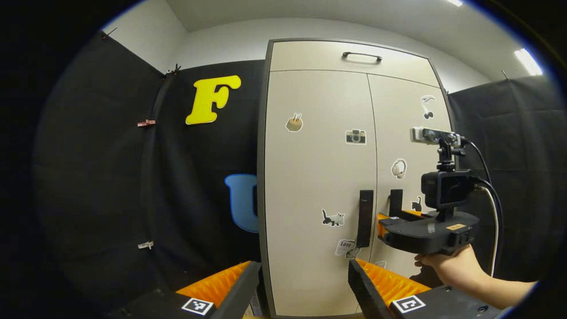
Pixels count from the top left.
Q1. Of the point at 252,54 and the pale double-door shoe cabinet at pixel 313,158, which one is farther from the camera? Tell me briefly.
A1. Farther: the point at 252,54

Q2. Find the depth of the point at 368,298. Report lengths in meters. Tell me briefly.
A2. Somewhere near 0.07 m.

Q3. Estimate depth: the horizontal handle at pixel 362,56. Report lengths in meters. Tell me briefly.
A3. About 0.42 m.

